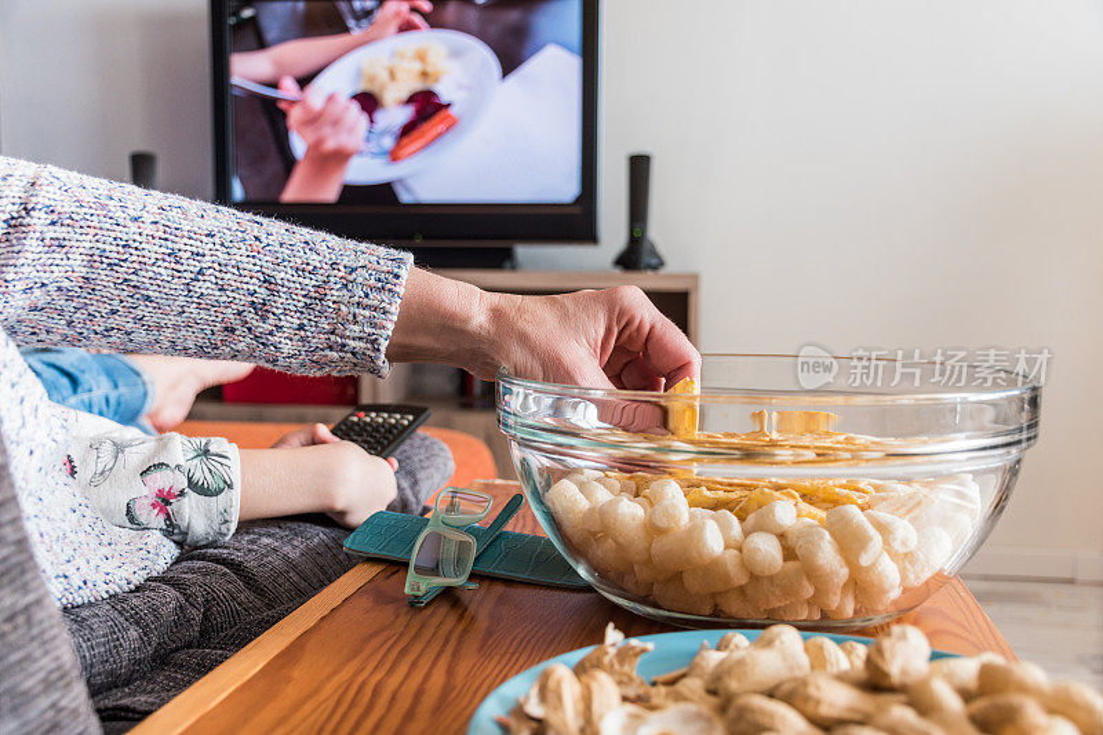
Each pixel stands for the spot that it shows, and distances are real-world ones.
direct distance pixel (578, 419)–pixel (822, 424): 4.2 in.
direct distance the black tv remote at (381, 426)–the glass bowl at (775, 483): 18.7 in.
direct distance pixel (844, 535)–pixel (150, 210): 15.2 in.
